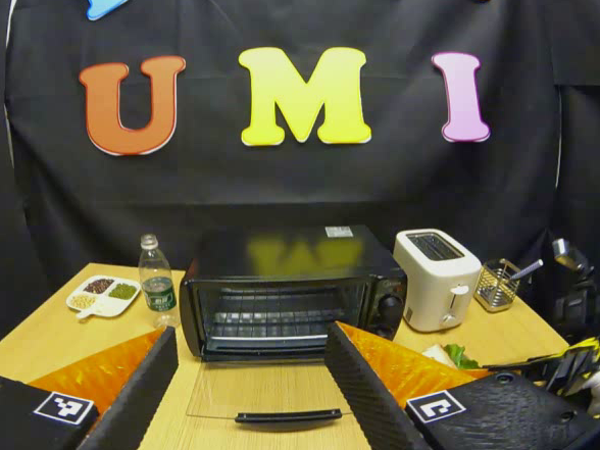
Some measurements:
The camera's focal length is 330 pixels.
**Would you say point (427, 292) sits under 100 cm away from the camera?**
yes

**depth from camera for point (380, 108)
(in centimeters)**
approx. 80.6 cm

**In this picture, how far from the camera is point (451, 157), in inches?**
approx. 32.7 in

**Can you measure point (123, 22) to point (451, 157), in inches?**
approx. 39.4 in

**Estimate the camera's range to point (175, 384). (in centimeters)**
approx. 42.7 cm

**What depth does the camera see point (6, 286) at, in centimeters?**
approx. 63.3 cm

